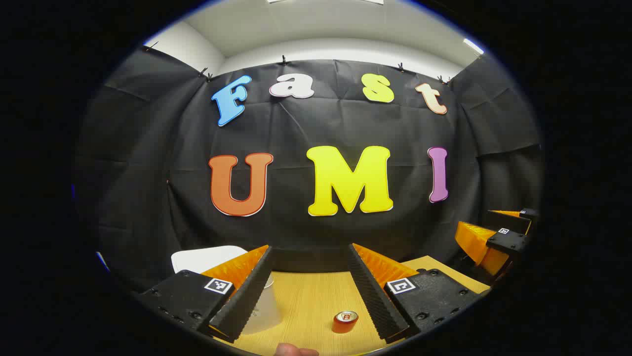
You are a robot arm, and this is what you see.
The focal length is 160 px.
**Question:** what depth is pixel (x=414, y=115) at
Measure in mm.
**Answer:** 604 millimeters

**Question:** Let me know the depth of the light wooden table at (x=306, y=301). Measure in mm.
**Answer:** 404 millimeters

